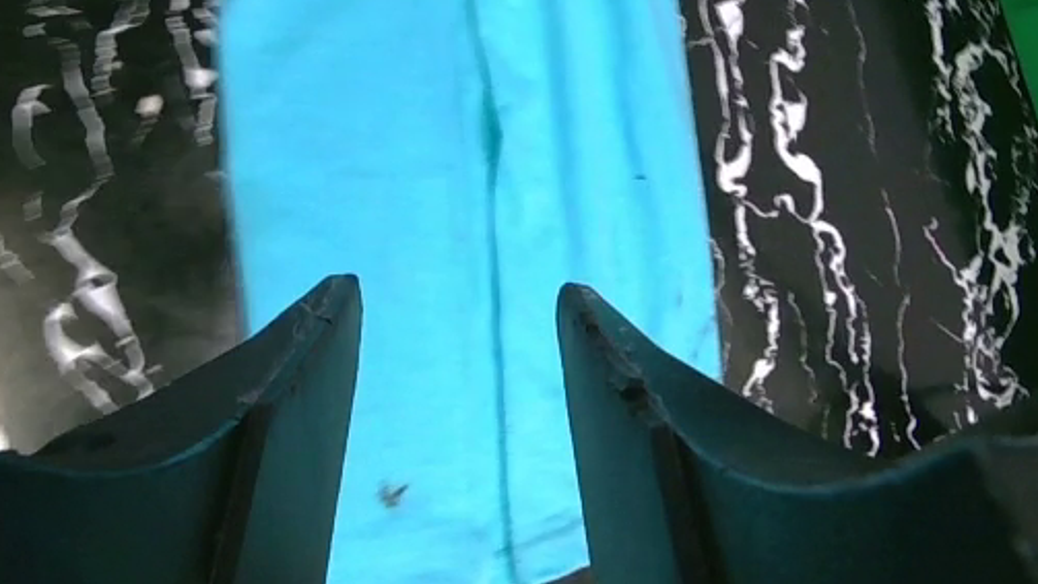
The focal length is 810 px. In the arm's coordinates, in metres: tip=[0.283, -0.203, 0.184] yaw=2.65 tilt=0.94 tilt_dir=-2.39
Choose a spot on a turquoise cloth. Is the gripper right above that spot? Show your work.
Turquoise cloth: at (459, 131)
Going straight down, the gripper lands at: (283, 246)
Gap right in the picture: about 0.068 m
Gap up in the picture: about 0.047 m
Picture right, in the arm's axes = (cos(yaw), sin(yaw)) = (cos(2.65), sin(2.65)) = (-0.882, 0.472)
Picture up, in the arm's axes = (-sin(yaw), cos(yaw)) = (-0.472, -0.882)
Move = gap right * picture right + gap up * picture up = 0.068 * (-0.882, 0.472) + 0.047 * (-0.472, -0.882) = (-0.082, -0.009) m
Target = tip + move = (0.283, -0.203) + (-0.082, -0.009) = (0.201, -0.212) m
Distance to move = sqrt((-0.082)^2 + (-0.009)^2) = 0.082 m
Lined up (within 0.02 m)? 0.082 >= 0.02, so no
